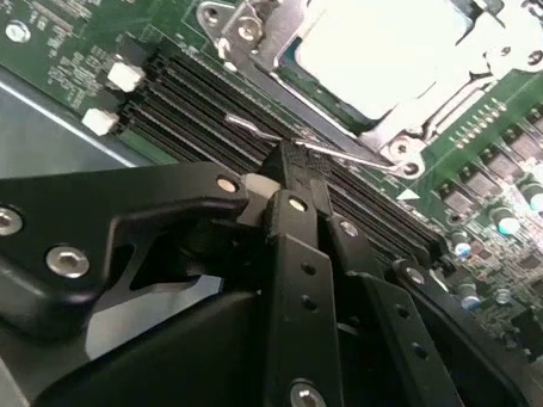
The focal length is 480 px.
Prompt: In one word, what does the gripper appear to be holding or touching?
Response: Lever

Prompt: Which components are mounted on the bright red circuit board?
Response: The circuit board is green, not red.

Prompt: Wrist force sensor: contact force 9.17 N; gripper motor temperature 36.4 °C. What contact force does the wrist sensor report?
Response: The wrist sensor reports a contact force of 9.17 N.

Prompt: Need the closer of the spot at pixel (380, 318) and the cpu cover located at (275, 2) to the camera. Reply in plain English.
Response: The spot at pixel (380, 318), by the look of it.

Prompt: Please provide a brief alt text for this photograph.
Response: A black robotic gripper reaches towards a metal lever beside the processor socket of a computer motherboard.

